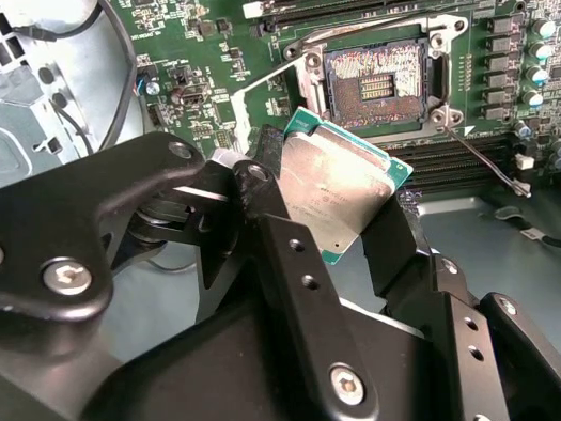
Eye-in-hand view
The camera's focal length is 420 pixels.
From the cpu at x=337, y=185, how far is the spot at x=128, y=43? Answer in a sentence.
They're about 0.163 metres apart.
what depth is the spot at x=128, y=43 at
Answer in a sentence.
It's roughly 0.236 metres from the lens.
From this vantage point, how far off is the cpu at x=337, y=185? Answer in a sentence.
I'd estimate 0.144 metres.
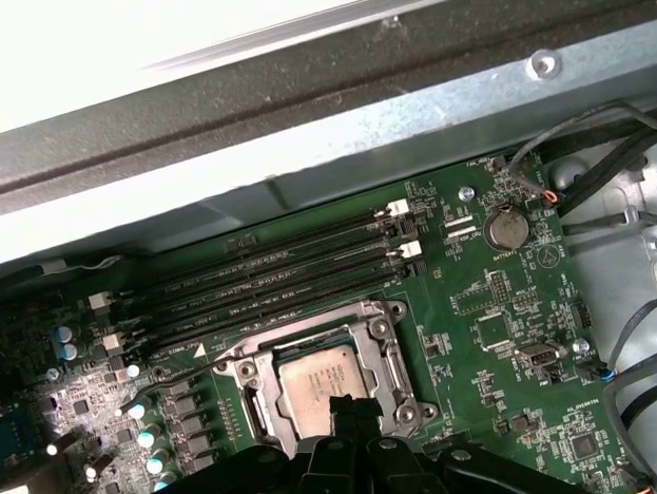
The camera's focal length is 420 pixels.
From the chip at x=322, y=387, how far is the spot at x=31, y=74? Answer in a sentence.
They're about 0.233 metres apart.
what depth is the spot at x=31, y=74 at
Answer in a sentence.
It's roughly 0.231 metres from the lens.
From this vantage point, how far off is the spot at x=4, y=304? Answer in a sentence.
I'd estimate 0.209 metres.
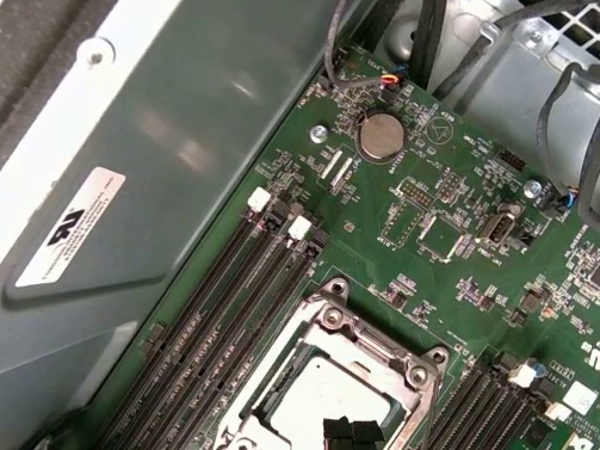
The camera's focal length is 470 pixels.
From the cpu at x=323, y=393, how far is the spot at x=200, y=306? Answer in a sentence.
They're about 0.067 metres apart.
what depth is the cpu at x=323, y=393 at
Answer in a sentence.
It's roughly 0.202 metres from the lens.
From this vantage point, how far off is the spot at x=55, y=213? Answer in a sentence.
I'd estimate 0.095 metres.
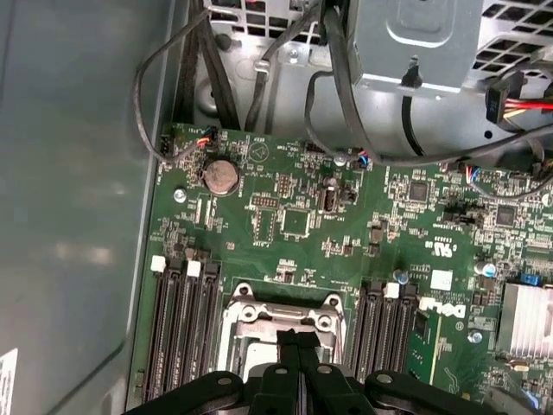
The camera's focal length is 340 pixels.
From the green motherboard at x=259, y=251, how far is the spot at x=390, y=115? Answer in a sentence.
They're about 0.123 metres apart.
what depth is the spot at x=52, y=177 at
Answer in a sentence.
It's roughly 0.114 metres from the lens.
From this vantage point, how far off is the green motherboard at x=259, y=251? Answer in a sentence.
I'd estimate 0.211 metres.
